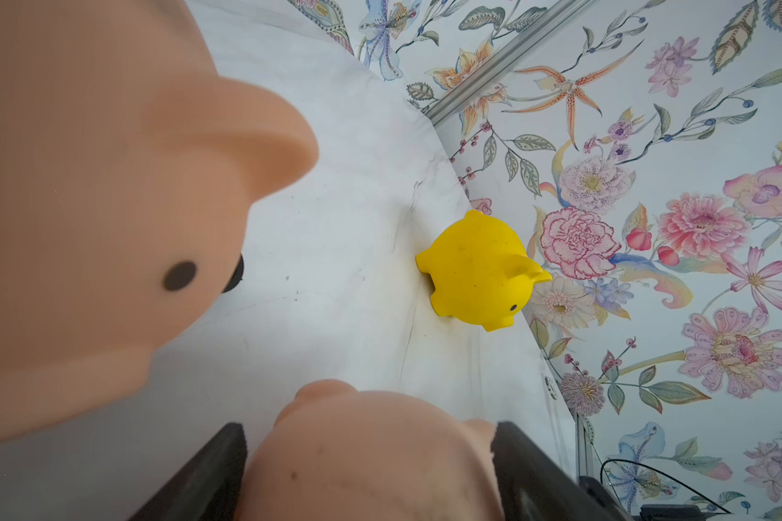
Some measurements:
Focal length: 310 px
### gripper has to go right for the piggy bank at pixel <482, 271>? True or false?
true

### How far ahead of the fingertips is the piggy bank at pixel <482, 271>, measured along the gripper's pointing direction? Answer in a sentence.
For the fingertips to be even with the piggy bank at pixel <482, 271>, the arm must advance 20.2 cm.

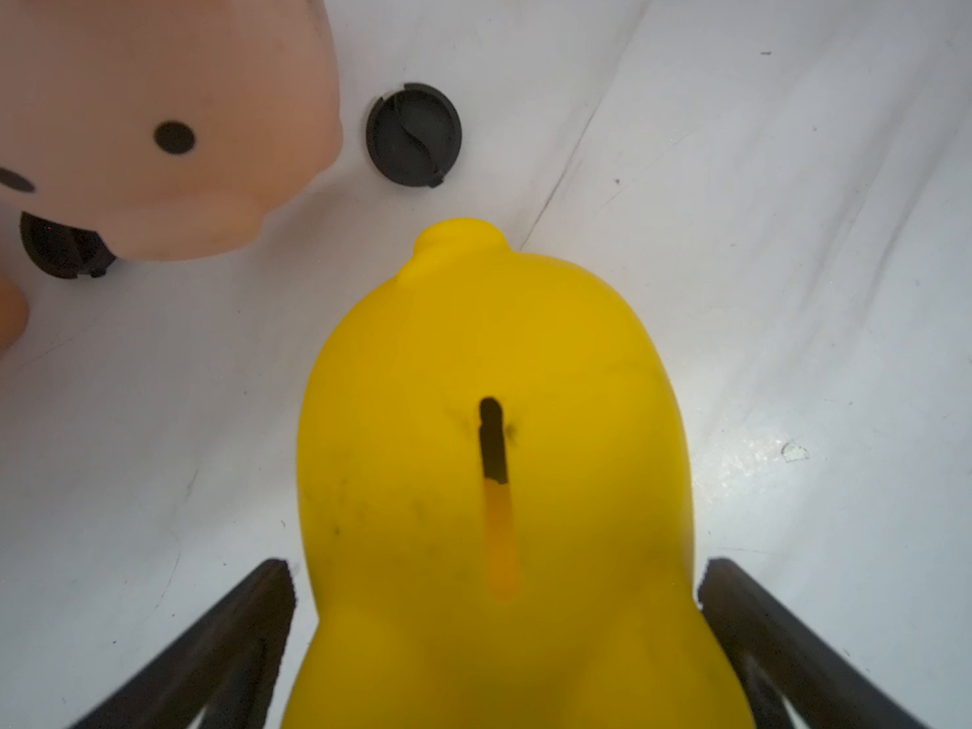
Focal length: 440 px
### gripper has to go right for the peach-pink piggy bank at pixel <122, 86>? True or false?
false

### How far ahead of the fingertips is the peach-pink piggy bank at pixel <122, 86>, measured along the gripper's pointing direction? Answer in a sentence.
For the fingertips to be even with the peach-pink piggy bank at pixel <122, 86>, the arm must advance 3.6 cm.

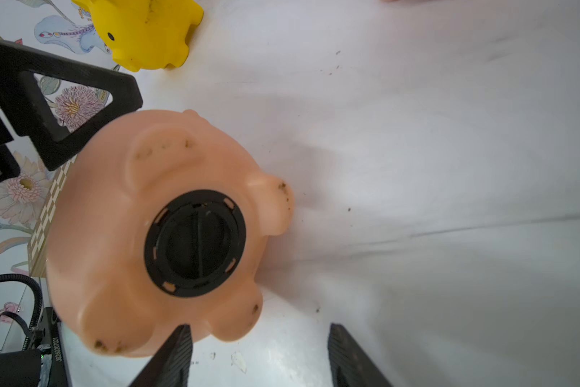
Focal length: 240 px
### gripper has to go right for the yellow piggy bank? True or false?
false

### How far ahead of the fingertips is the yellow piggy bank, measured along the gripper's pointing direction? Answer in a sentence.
For the fingertips to be even with the yellow piggy bank, the arm must advance 23.0 cm.

